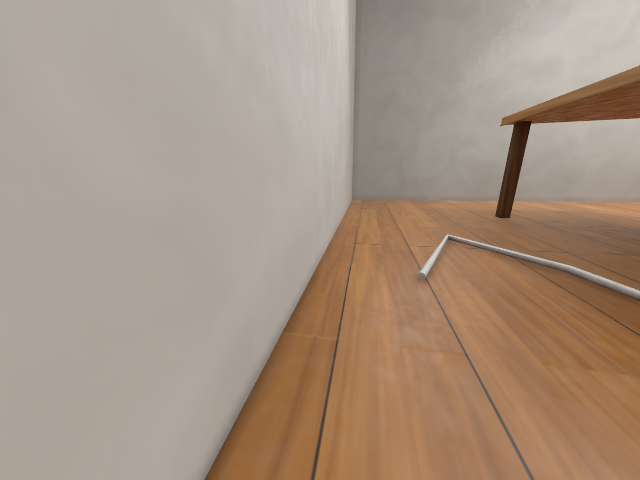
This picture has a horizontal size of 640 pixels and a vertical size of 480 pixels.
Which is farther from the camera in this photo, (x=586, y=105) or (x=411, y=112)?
(x=411, y=112)

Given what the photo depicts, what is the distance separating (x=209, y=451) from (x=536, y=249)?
4.804 ft

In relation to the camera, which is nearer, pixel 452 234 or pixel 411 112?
pixel 452 234

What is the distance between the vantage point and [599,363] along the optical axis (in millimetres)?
467

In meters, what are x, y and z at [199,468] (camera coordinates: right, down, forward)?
(-0.153, 0.291, 0.292)

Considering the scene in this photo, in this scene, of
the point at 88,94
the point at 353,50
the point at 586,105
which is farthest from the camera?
the point at 353,50

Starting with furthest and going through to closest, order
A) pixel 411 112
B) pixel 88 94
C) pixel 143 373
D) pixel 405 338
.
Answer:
pixel 411 112, pixel 405 338, pixel 143 373, pixel 88 94

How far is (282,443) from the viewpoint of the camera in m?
0.341

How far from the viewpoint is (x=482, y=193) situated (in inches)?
107.94

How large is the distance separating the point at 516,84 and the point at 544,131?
1.919 feet

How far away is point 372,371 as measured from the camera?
1.506 feet

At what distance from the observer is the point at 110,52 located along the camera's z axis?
17.4 centimetres

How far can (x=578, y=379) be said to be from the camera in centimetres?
43.3

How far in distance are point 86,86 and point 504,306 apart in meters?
0.911

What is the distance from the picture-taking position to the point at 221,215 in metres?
0.316

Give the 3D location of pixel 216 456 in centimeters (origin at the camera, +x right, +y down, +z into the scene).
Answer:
(-14.7, 30.8, 32.7)

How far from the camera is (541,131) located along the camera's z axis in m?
2.463

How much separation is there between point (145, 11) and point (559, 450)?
28.00 inches

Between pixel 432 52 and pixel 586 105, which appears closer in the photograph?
pixel 586 105

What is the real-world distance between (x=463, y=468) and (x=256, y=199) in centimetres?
50.0

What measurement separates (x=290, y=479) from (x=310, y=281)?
56.0 cm

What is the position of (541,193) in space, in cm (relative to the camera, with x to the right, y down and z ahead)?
(253.5, -53.2, 262.5)

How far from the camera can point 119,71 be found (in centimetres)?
18.1
